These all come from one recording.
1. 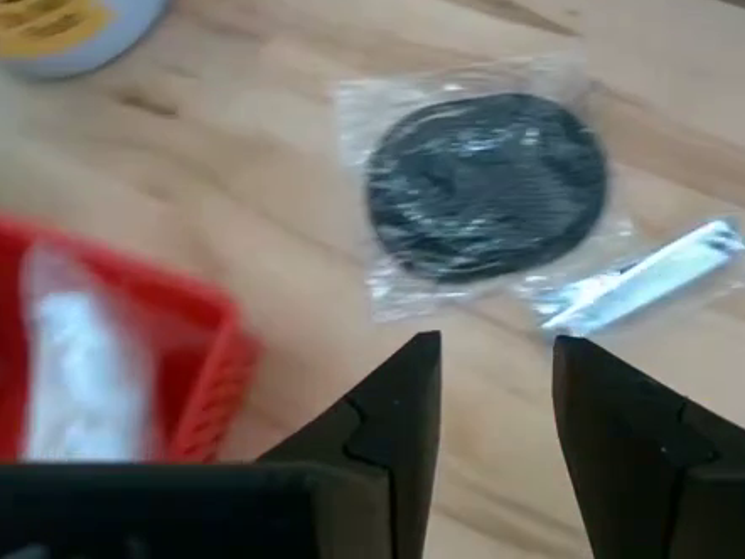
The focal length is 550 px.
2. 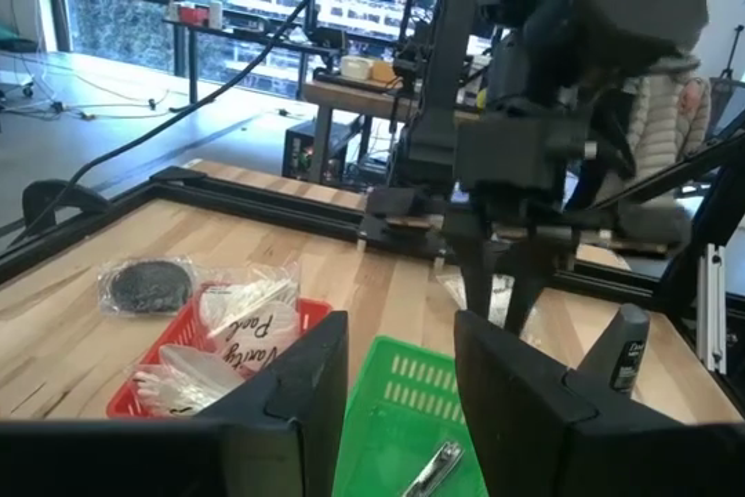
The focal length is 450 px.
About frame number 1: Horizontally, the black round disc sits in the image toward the right.
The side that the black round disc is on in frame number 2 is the left.
